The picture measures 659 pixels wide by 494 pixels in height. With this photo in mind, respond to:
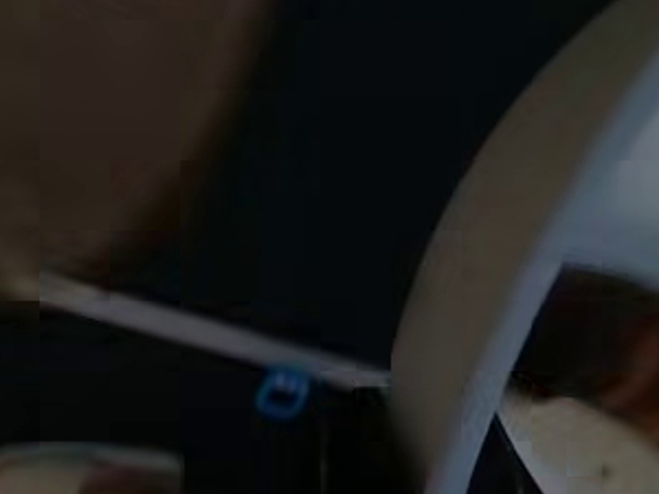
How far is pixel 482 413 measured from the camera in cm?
7.0

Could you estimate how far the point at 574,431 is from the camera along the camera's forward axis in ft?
0.45

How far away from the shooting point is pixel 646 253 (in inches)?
5.13

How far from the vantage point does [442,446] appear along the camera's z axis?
0.234 ft

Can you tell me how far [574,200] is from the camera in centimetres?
6.5

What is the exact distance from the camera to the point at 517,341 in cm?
6.9

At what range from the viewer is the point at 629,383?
0.407 feet

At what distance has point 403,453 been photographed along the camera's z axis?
8.0 centimetres
